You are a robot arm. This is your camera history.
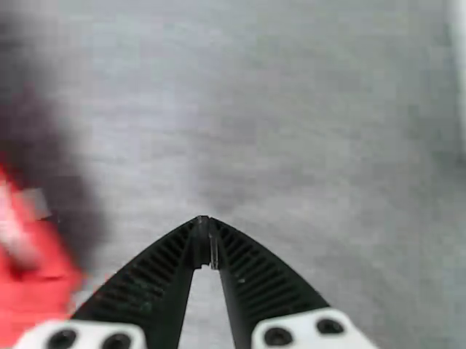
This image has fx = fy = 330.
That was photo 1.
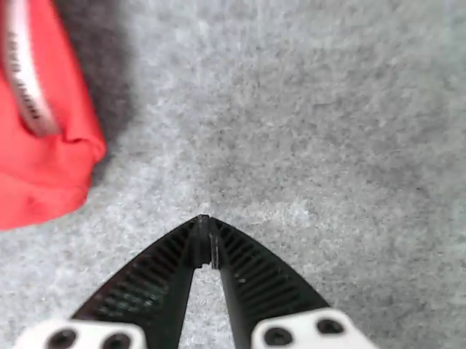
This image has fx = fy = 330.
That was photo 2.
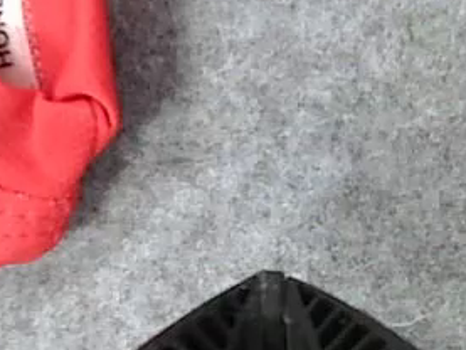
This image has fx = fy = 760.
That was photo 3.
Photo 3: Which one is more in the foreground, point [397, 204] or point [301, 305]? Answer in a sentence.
Of point [397, 204] and point [301, 305], the camera is closer to point [301, 305].
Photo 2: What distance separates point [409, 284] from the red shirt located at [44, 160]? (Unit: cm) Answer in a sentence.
As the crow flies, point [409, 284] to the red shirt located at [44, 160] is 15.6 cm.
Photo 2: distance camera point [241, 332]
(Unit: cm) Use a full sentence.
The distance between the camera and point [241, 332] comes out to 8.1 cm.
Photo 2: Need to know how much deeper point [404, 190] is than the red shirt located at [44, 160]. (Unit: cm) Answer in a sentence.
The extra depth of point [404, 190] over the red shirt located at [44, 160] is 2.6 cm.
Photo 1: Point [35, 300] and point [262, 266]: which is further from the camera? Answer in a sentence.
Measured from the camera, the farther of point [35, 300] and point [262, 266] is point [35, 300].
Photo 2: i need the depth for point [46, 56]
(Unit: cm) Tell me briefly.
In camera coordinates, point [46, 56] has a depth of 10.0 cm.
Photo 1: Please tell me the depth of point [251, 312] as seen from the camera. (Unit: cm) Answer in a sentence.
By my estimate, point [251, 312] is 8.3 cm from the camera.
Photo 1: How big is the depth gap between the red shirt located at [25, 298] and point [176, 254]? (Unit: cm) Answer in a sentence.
Behind point [176, 254], at a greater camera distance, sits the red shirt located at [25, 298], by 4.9 cm.
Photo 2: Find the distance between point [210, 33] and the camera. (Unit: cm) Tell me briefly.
In camera coordinates, point [210, 33] has a depth of 11.2 cm.
